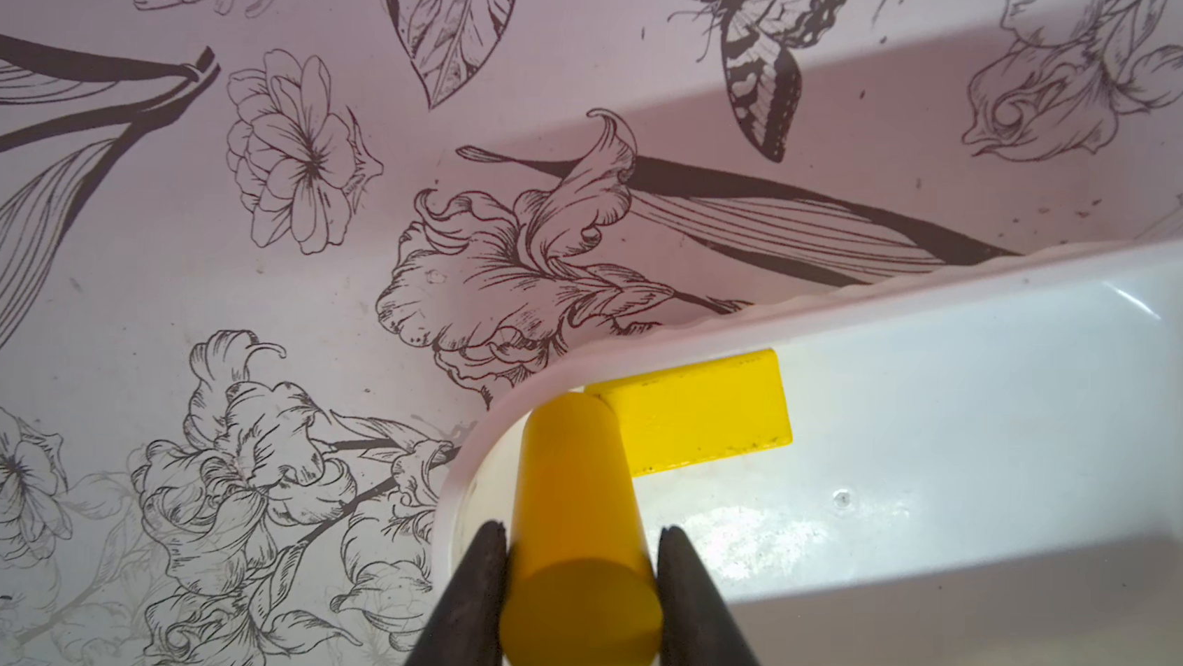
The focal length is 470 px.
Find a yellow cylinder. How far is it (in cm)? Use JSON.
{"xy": [581, 621], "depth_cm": 7.4}
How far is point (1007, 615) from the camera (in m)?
0.170
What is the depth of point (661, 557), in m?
0.085
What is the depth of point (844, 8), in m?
0.152
